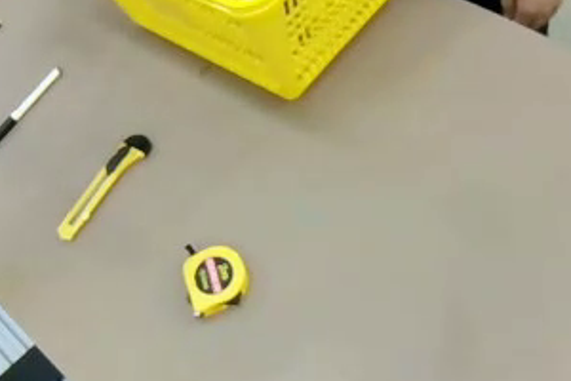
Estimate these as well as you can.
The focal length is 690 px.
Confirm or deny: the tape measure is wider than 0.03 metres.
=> yes
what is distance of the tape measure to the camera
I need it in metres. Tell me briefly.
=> The tape measure sits 0.646 metres from the camera.
